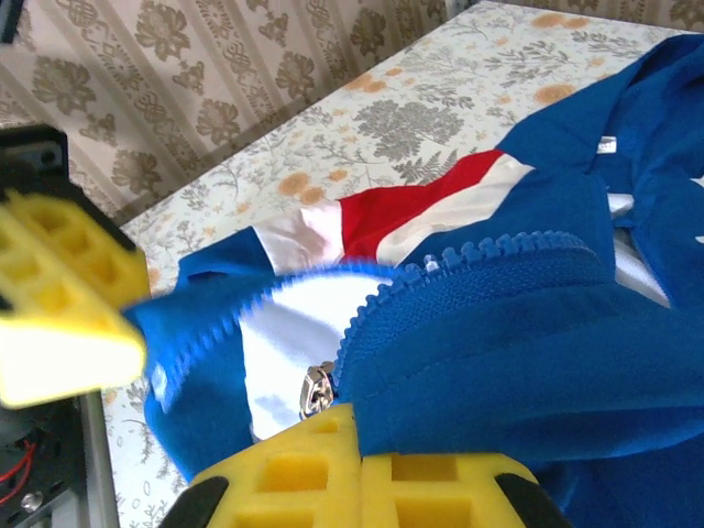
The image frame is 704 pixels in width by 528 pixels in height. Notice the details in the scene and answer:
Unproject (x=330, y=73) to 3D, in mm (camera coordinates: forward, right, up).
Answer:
(694, -40, 309)

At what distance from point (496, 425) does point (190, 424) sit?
97 millimetres

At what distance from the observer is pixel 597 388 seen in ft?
0.230

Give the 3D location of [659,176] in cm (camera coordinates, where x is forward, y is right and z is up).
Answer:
(30.8, 22.1, 6.3)

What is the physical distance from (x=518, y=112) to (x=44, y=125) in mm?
432

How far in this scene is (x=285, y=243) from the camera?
0.336 meters

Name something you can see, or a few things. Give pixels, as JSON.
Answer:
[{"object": "silver zipper slider", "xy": [318, 391]}]

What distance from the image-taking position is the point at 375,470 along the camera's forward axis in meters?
0.065

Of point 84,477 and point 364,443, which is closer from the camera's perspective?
point 364,443

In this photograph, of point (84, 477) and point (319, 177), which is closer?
point (84, 477)

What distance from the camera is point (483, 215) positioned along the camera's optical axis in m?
0.323

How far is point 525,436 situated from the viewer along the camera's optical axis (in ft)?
0.227

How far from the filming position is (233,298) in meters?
0.126

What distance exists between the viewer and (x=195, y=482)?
63 mm

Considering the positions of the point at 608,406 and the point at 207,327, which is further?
the point at 207,327

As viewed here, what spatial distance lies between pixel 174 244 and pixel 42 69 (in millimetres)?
266

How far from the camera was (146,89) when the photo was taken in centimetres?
57.6

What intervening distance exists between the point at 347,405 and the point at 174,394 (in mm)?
65
